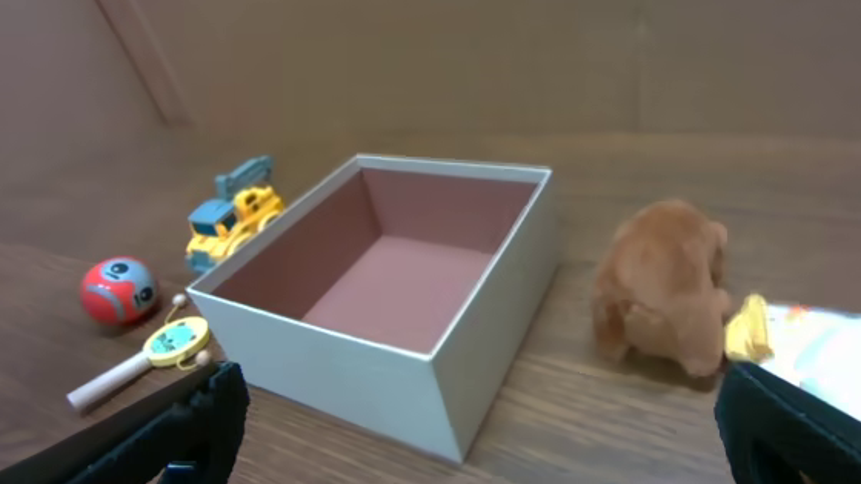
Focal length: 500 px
To slide the brown plush toy at (661, 309) toward the centre of the photo, which side of it should you push on, right or left?
a) left
b) right
b)
Suppose the wooden handle at (108, 381) gets bumped leftward in the photo. Does that move it toward the centre?
a) no
b) yes
a)
Which way, right or left, should a helper shove the brown plush toy at (661, 309), as seen by the camera, so the gap between it and the gripper shrinks?
a) right
b) left
b)
If the camera turned toward the wooden handle at (108, 381) and badly overshot, from which edge of the view would the wooden handle at (108, 381) leave, left or right?
a) left
b) right
b)
